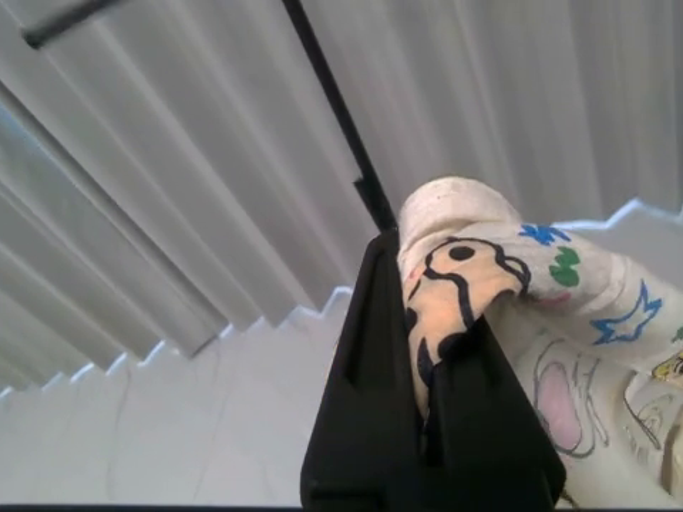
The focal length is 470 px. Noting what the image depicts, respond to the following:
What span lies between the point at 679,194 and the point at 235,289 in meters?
1.462

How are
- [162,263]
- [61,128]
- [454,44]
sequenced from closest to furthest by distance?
[454,44] → [61,128] → [162,263]

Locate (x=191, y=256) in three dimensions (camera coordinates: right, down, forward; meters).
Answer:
(-0.510, 0.003, 1.605)

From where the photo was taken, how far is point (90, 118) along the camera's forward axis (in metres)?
1.313

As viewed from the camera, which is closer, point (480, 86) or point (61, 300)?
point (480, 86)

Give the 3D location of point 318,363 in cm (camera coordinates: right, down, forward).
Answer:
(-7.4, 35.4, 152.1)

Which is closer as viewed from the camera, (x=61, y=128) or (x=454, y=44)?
(x=454, y=44)

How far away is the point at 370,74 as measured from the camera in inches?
47.13

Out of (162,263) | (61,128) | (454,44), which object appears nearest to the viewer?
(454,44)

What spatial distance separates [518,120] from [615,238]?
1.590 feet

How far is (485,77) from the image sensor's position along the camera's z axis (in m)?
1.172

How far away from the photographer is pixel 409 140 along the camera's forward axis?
4.280ft

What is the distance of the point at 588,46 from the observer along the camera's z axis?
1.102 metres

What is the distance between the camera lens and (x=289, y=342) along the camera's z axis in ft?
5.403

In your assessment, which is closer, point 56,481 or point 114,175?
point 114,175

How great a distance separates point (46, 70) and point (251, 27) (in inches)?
22.05

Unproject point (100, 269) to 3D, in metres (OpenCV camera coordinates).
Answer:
(-0.822, 0.047, 1.613)

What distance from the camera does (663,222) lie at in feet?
4.309

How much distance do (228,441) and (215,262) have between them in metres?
0.586

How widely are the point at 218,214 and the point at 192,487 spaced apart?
2.729 ft

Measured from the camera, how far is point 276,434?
1389 mm

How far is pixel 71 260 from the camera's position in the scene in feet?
5.352

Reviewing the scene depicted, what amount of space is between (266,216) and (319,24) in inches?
24.03
